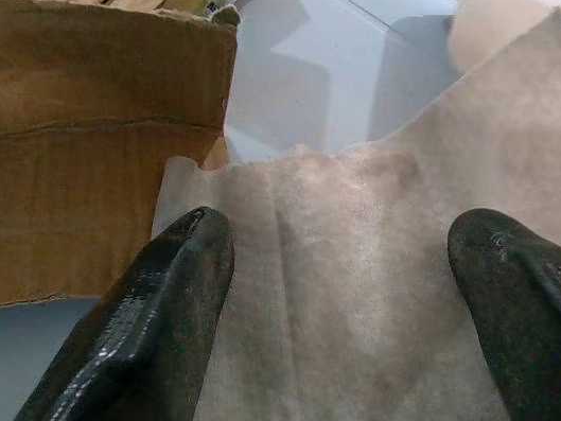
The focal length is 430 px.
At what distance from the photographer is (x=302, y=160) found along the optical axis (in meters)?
0.127

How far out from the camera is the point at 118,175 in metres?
0.120

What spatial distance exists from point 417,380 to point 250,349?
0.114 ft

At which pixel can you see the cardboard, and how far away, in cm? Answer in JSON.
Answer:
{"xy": [81, 190], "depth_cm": 11.8}

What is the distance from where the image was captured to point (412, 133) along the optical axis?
119 mm

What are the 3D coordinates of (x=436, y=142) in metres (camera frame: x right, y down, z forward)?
(0.042, -0.018, 0.114)

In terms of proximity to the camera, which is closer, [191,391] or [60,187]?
[191,391]

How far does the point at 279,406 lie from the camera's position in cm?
8.9

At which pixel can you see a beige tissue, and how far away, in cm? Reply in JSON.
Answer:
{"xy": [390, 242], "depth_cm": 10.6}

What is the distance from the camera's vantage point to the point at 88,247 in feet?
0.379

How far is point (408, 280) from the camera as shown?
3.87 inches

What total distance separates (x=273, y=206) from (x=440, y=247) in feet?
0.144

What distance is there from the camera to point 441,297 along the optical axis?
0.306 feet

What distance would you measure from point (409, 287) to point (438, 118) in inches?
1.92

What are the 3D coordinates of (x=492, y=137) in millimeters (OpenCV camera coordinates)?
(54, -19, 107)

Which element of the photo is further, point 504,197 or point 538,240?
point 504,197

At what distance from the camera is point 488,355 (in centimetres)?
7.8

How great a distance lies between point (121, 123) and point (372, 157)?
0.074 m
